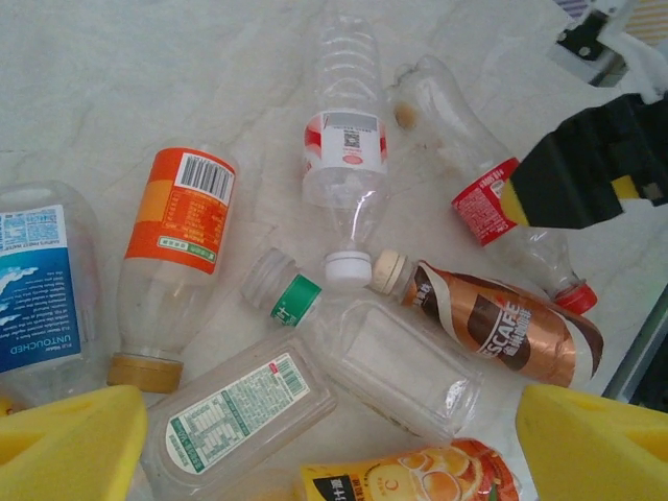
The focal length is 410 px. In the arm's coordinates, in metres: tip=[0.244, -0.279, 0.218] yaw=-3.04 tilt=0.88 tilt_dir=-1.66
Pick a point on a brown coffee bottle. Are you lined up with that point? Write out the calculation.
Brown coffee bottle: pixel (501, 329)
Spot straight below the gripper: (269, 418)
Offset right in the picture: about 0.154 m
Offset up in the picture: about 0.057 m
Picture right, in the arm's axes = (cos(yaw), sin(yaw)) = (cos(-3.04), sin(-3.04)) = (-0.995, -0.101)
Picture up, in the arm's axes = (-sin(yaw), cos(yaw)) = (0.101, -0.995)
Move = offset right * picture right + offset up * picture up = 0.154 * (-0.995, -0.101) + 0.057 * (0.101, -0.995) = (-0.147, -0.072) m
Target = tip + move = (0.244, -0.279) + (-0.147, -0.072) = (0.097, -0.351) m
Length of the move = sqrt((-0.147)^2 + (-0.072)^2) = 0.164 m
Lined up (within 0.02 m)? 0.164 >= 0.02, so no
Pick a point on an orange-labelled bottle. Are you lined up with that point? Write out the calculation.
Orange-labelled bottle: pixel (177, 224)
Spot straight below the gripper: (269, 418)
Offset right in the picture: about -0.060 m
Offset up in the picture: about 0.108 m
Picture right, in the arm's axes = (cos(yaw), sin(yaw)) = (cos(-3.04), sin(-3.04)) = (-0.995, -0.101)
Picture up, in the arm's axes = (-sin(yaw), cos(yaw)) = (0.101, -0.995)
Move = offset right * picture right + offset up * picture up = -0.060 * (-0.995, -0.101) + 0.108 * (0.101, -0.995) = (0.071, -0.101) m
Target = tip + move = (0.244, -0.279) + (0.071, -0.101) = (0.315, -0.380) m
Length of the move = sqrt(0.071^2 + (-0.101)^2) = 0.123 m
Lined up (within 0.02 m)? 0.123 >= 0.02, so no
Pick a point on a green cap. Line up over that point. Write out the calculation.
Green cap: pixel (296, 301)
Spot straight below the gripper: (269, 418)
Offset right in the picture: about 0.015 m
Offset up in the picture: about 0.070 m
Picture right, in the arm's axes = (cos(yaw), sin(yaw)) = (cos(-3.04), sin(-3.04)) = (-0.995, -0.101)
Picture up, in the arm's axes = (-sin(yaw), cos(yaw)) = (0.101, -0.995)
Move = offset right * picture right + offset up * picture up = 0.015 * (-0.995, -0.101) + 0.070 * (0.101, -0.995) = (-0.008, -0.071) m
Target = tip + move = (0.244, -0.279) + (-0.008, -0.071) = (0.236, -0.350) m
Length of the move = sqrt((-0.008)^2 + (-0.071)^2) = 0.071 m
Already lined up (within 0.02 m)? 0.071 >= 0.02, so no
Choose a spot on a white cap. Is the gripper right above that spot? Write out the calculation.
White cap: pixel (349, 270)
Spot straight below the gripper: (269, 418)
Offset right in the picture: about 0.050 m
Offset up in the picture: about 0.092 m
Picture right, in the arm's axes = (cos(yaw), sin(yaw)) = (cos(-3.04), sin(-3.04)) = (-0.995, -0.101)
Picture up, in the arm's axes = (-sin(yaw), cos(yaw)) = (0.101, -0.995)
Move = offset right * picture right + offset up * picture up = 0.050 * (-0.995, -0.101) + 0.092 * (0.101, -0.995) = (-0.040, -0.097) m
Target = tip + move = (0.244, -0.279) + (-0.040, -0.097) = (0.204, -0.376) m
Length of the move = sqrt((-0.040)^2 + (-0.097)^2) = 0.105 m
Lined up (within 0.02 m)? 0.105 >= 0.02, so no
